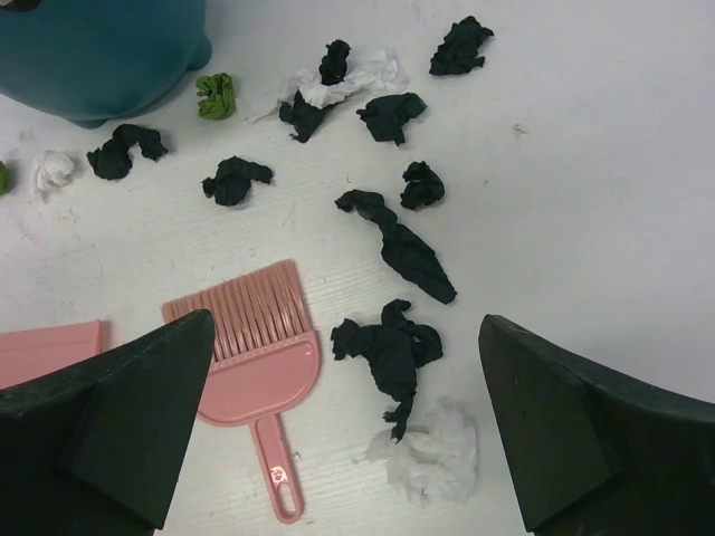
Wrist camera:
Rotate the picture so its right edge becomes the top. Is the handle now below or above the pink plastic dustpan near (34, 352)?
Above
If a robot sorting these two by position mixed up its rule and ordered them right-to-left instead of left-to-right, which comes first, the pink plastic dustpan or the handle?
The handle
